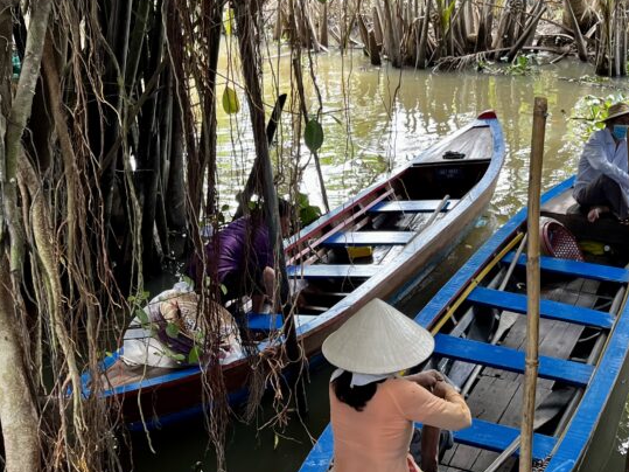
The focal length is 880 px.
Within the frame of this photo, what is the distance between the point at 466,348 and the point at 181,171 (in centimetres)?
263

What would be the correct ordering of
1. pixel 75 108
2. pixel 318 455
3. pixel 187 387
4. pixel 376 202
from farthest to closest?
pixel 376 202 > pixel 187 387 > pixel 318 455 > pixel 75 108

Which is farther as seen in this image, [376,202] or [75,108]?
[376,202]

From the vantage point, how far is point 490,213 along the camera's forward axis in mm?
8662

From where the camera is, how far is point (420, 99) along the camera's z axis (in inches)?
513

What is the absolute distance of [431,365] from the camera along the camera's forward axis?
16.2 feet

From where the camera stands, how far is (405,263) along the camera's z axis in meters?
6.19

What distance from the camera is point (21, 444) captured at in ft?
7.55

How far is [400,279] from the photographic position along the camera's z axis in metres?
6.23

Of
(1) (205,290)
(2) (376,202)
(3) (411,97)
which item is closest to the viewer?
(1) (205,290)

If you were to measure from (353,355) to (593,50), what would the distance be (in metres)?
12.0

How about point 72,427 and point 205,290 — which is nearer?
point 72,427

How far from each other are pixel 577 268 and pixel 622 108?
2.97 metres

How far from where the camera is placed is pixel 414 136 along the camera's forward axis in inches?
452

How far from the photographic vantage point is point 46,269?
2179mm

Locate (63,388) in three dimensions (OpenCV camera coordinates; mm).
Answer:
(-656, 402, 2356)

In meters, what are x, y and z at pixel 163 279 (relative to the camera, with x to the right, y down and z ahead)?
(-1.18, 0.35, 7.10)

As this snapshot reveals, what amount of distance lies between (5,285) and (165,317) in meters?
2.56

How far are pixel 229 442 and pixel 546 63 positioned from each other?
1120 centimetres

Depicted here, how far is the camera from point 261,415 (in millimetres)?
5388

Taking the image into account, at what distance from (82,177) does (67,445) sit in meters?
0.71

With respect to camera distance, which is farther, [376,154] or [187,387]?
[376,154]

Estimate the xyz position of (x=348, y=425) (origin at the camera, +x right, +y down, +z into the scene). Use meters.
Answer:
(0.14, 0.78, 3.59)
